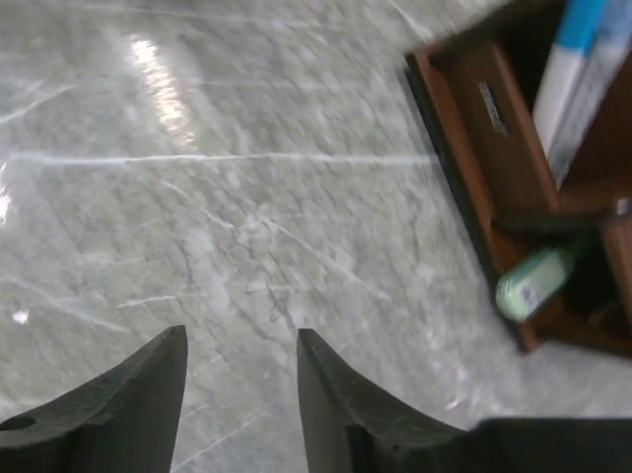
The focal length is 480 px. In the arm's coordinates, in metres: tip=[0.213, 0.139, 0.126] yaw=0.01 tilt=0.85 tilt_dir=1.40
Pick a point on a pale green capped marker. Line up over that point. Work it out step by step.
Pale green capped marker: at (532, 282)
Going straight down, the gripper lands at: (205, 302)
Gap right in the picture ~ 0.186 m
Gap up in the picture ~ 0.010 m
Picture right, in the arm's axes = (cos(yaw), sin(yaw)) = (cos(0.01), sin(0.01)) = (1.000, 0.010)
Picture up, in the arm's axes = (-sin(yaw), cos(yaw)) = (-0.010, 1.000)
Move = gap right * picture right + gap up * picture up = 0.186 * (1.000, 0.010) + 0.010 * (-0.010, 1.000) = (0.186, 0.012) m
Goal = tip + move = (0.213, 0.139) + (0.186, 0.012) = (0.399, 0.151) m
Length of the move = sqrt(0.186**2 + 0.012**2) = 0.186 m
Already lined up (within 0.02 m)? 0.186 >= 0.02, so no
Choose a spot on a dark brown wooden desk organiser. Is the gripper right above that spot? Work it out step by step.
Dark brown wooden desk organiser: at (464, 136)
Going straight down, the gripper lands at: (205, 302)
Gap right in the picture ~ 0.146 m
Gap up in the picture ~ 0.094 m
Picture right, in the arm's axes = (cos(yaw), sin(yaw)) = (cos(0.01), sin(0.01)) = (1.000, 0.010)
Picture up, in the arm's axes = (-sin(yaw), cos(yaw)) = (-0.010, 1.000)
Move = gap right * picture right + gap up * picture up = 0.146 * (1.000, 0.010) + 0.094 * (-0.010, 1.000) = (0.145, 0.095) m
Goal = tip + move = (0.213, 0.139) + (0.145, 0.095) = (0.358, 0.234) m
Length of the move = sqrt(0.145**2 + 0.095**2) = 0.173 m
Lined up (within 0.02 m)? 0.173 >= 0.02, so no
